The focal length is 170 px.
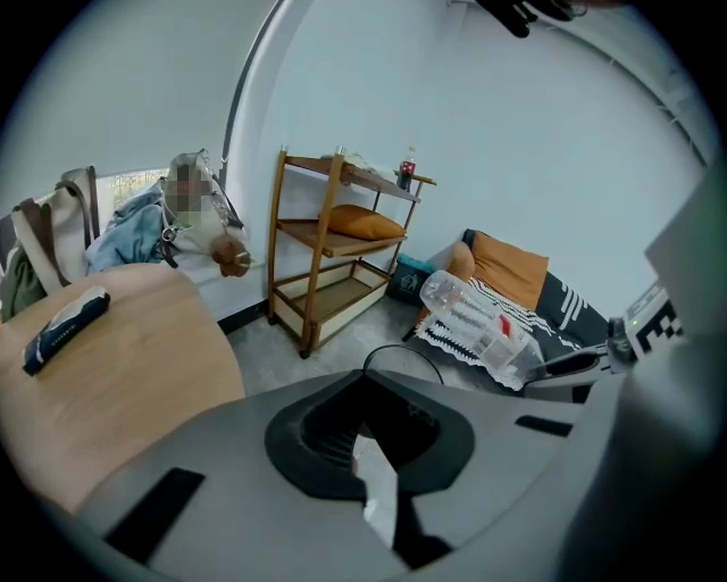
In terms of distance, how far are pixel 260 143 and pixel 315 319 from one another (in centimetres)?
58.3

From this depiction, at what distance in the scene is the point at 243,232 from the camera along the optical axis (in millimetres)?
488

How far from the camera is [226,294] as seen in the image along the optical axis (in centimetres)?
53.5

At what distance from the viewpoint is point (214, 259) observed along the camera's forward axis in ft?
1.136

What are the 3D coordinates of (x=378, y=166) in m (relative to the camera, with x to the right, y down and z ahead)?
(0.055, -0.379, 0.465)

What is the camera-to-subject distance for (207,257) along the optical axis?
399 mm

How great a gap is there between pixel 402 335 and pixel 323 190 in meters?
0.837

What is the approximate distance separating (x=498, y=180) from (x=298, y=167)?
1209 millimetres

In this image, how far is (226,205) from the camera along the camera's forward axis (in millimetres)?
345

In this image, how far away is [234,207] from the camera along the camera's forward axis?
50.8 centimetres

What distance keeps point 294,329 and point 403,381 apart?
664 millimetres

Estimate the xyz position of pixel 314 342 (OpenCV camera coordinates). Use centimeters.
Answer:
(-17.9, 20.6, 62.7)

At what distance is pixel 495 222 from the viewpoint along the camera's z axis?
942 mm

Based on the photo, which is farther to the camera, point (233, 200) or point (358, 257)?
point (358, 257)

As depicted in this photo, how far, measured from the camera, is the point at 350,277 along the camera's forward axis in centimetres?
121.1

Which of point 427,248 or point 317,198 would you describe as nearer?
point 317,198

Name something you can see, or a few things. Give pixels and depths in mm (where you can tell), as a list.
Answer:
- bottle (483, 330)
- bin (400, 355): 801 mm
